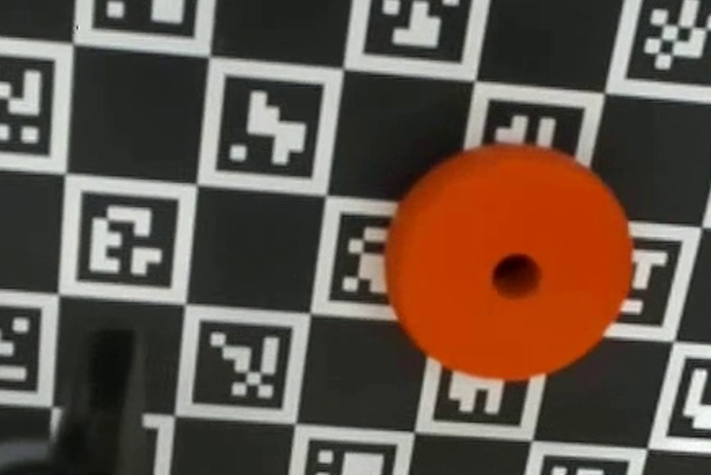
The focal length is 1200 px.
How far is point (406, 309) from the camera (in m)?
0.181
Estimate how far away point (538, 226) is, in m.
0.177
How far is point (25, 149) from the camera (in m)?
0.180
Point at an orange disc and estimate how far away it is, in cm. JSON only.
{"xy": [507, 234], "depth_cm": 17.7}
